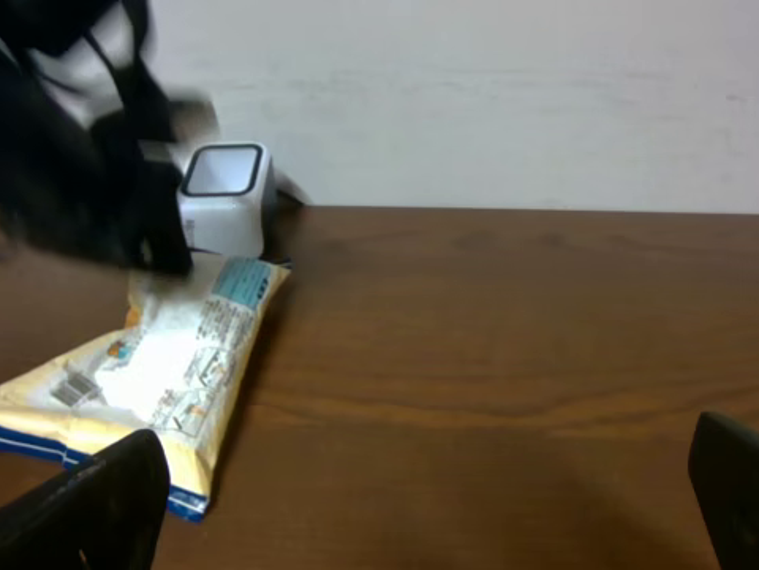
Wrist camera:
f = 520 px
The lateral shift required before the jaws line up with the barcode located at (76, 388) is 19.8 centimetres left.
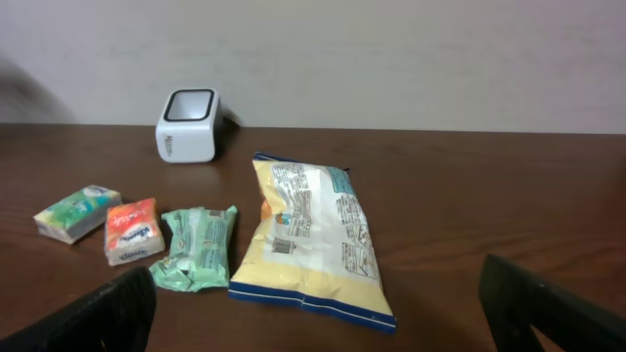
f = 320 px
The lateral shift required before the jaws line up with the teal packet located at (192, 270) is 10.4 centimetres left.
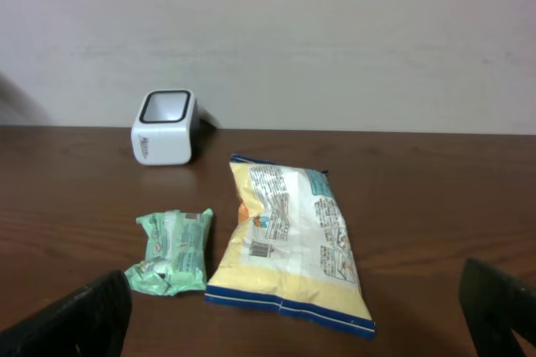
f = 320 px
The lateral shift required before the jaws line up with the barcode strip located at (258, 248) is 2.5 centimetres left.
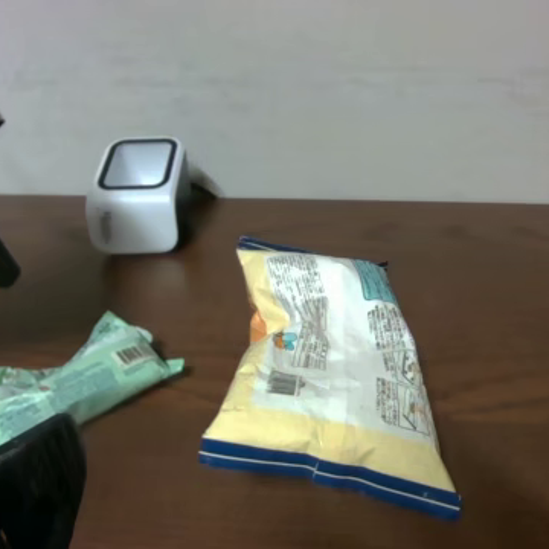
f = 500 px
The lateral shift required before the jaws line up with the barcode located at (285, 383) is 2.3 centimetres left.
